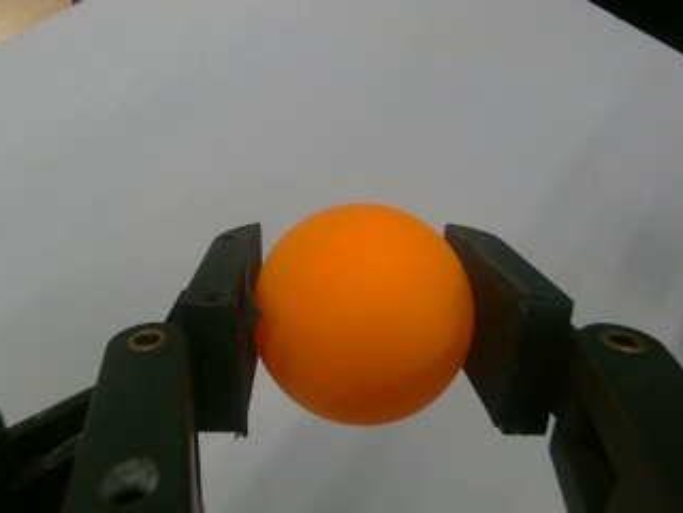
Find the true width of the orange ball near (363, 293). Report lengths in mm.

Looks like 39 mm.

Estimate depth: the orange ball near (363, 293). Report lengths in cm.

8.0 cm from the camera.

